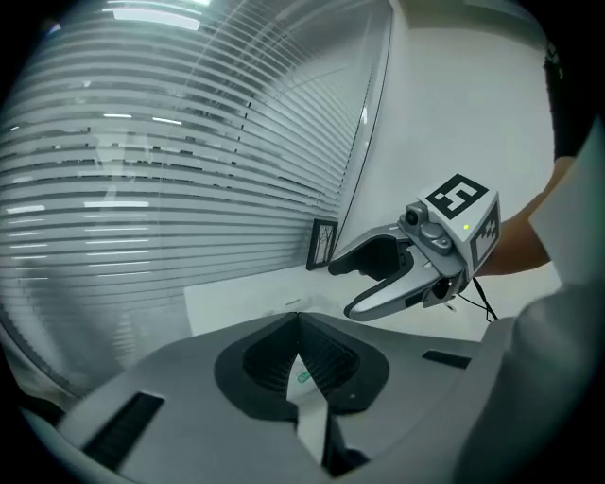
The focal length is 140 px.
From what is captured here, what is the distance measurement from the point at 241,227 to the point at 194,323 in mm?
204

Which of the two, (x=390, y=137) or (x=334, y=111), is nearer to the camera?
(x=334, y=111)

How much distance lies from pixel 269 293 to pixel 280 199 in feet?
0.721

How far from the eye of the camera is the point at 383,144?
0.453 meters

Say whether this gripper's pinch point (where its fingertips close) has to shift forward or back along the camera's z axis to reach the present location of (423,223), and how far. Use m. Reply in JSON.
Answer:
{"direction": "forward", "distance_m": 0.020}

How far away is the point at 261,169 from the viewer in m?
0.273

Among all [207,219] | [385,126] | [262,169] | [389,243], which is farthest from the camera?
[385,126]

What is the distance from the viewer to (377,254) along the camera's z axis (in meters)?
0.193

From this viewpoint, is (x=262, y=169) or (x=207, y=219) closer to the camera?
(x=207, y=219)

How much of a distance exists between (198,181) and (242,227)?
12.6 cm

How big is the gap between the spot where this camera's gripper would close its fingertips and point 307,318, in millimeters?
14

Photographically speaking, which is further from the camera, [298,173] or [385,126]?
[385,126]

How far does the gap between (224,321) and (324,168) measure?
0.460 metres

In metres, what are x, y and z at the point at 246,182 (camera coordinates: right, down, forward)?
(-0.111, -0.119, 0.262)

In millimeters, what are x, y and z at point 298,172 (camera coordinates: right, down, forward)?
(-9, -181, 344)

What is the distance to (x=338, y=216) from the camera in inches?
22.00

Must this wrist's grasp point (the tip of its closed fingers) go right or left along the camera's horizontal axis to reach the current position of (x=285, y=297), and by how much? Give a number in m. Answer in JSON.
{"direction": "left", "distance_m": 0.045}

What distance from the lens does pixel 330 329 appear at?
0.075m

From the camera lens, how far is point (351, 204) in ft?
1.777

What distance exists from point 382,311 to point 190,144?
0.342 m

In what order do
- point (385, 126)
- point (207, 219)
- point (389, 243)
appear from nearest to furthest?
point (389, 243) < point (207, 219) < point (385, 126)

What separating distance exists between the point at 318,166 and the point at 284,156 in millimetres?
128

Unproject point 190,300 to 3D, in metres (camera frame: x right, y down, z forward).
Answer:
(-0.203, 0.105, 0.210)

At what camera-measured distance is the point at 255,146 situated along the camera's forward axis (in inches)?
9.60

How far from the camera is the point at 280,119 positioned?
249 mm

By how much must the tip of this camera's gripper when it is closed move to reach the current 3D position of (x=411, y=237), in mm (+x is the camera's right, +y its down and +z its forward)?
(121, -59, 33)

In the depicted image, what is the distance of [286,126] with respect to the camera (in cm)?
26.6
